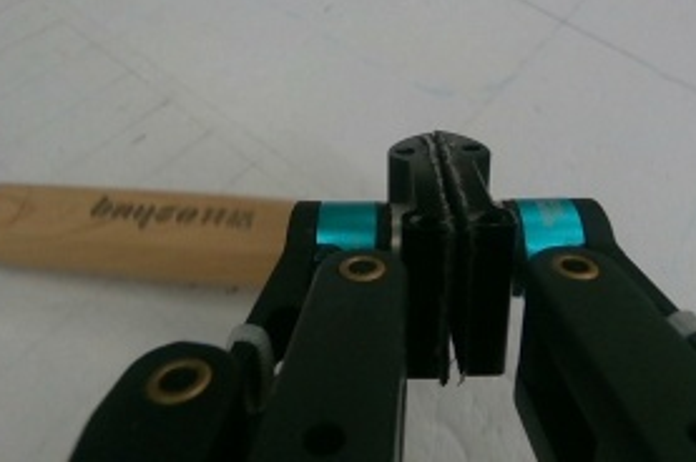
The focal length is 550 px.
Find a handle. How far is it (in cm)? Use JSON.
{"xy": [119, 224], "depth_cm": 12.7}
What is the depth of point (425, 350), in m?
0.077
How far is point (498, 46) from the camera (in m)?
0.208
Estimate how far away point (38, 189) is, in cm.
13.4
